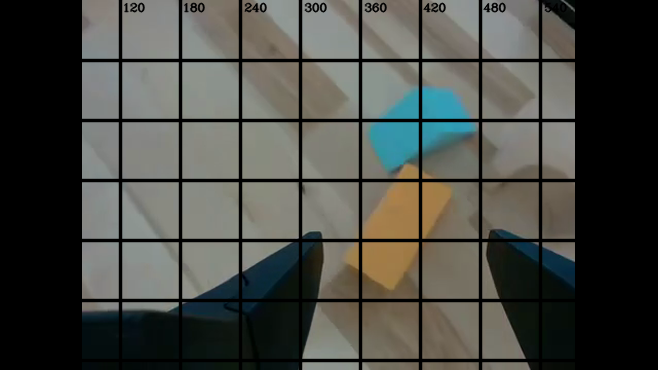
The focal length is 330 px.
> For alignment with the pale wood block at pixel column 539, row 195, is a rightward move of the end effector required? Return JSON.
{"estimate": true}
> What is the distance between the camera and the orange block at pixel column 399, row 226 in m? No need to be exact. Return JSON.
{"estimate_m": 0.17}
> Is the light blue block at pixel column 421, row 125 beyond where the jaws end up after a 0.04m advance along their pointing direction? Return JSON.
{"estimate": true}
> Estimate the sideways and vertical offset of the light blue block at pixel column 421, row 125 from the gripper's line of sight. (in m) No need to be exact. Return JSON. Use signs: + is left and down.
{"left_m": -0.01, "down_m": -0.03}
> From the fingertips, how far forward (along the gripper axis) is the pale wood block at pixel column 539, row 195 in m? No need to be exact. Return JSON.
{"estimate_m": 0.08}
